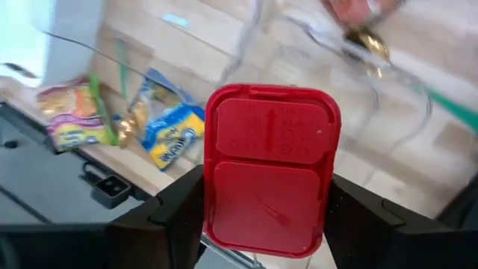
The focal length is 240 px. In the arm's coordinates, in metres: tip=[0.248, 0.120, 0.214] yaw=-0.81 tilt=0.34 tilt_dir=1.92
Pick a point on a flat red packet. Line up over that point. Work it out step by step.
Flat red packet: at (269, 168)
Where the gripper would land: (262, 176)
Gap right in the picture ≈ 0.007 m
Gap up in the picture ≈ 0.011 m
Picture right, in the arm's axes = (cos(yaw), sin(yaw)) = (cos(-0.81), sin(-0.81)) = (0.689, -0.724)
Picture up, in the arm's axes = (-sin(yaw), cos(yaw)) = (0.724, 0.689)
Move = gap right * picture right + gap up * picture up = 0.007 * (0.689, -0.724) + 0.011 * (0.724, 0.689) = (0.013, 0.003) m
Goal = tip + move = (0.248, 0.120) + (0.013, 0.003) = (0.261, 0.123) m
Length of the move = sqrt(0.013^2 + 0.003^2) = 0.013 m
Lined up before moving (within 0.02 m)? 0.013 < 0.02, so yes
